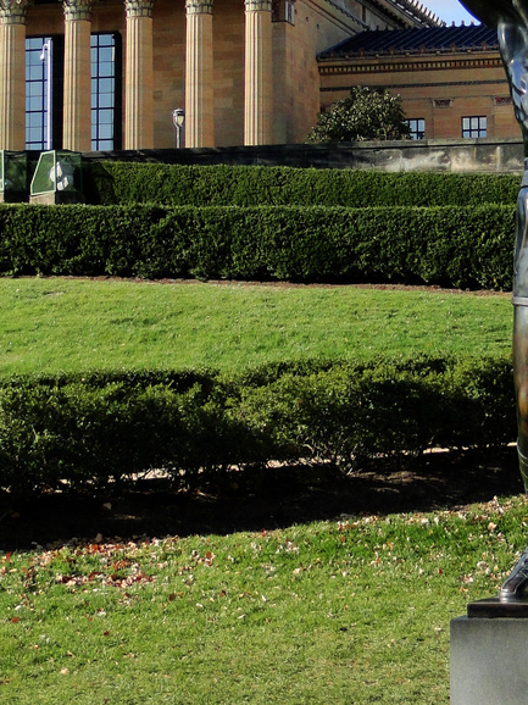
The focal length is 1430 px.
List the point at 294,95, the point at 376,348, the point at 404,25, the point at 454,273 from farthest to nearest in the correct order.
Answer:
the point at 404,25 → the point at 294,95 → the point at 454,273 → the point at 376,348

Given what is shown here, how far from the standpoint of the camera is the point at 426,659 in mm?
9349

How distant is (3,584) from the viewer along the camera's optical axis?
36.6 feet

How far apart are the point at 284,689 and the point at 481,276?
56.9 ft

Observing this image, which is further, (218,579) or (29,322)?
(29,322)

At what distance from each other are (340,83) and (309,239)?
31.4 metres

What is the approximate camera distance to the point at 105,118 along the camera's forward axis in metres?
56.8

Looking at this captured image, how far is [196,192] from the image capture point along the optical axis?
33927mm

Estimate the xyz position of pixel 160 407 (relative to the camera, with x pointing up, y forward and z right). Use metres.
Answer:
(-0.50, 13.06, -0.94)

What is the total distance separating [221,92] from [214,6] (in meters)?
3.34

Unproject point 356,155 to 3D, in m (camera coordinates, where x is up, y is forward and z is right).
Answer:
(5.51, 39.64, 2.59)

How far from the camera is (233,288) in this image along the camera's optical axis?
25701mm

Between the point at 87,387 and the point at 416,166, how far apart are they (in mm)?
25775

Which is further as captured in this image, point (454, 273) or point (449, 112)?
point (449, 112)

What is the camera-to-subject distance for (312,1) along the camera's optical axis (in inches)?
2218

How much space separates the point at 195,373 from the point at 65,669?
5.21m

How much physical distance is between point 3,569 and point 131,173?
24312 mm

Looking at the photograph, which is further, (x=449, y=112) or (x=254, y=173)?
(x=449, y=112)

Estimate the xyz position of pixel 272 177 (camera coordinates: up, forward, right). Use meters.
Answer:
(4.03, 32.68, 0.20)

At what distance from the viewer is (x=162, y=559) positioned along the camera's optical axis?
462 inches

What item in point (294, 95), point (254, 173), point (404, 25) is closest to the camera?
point (254, 173)

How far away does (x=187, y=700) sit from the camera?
28.7 ft

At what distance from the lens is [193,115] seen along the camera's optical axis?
5220 cm
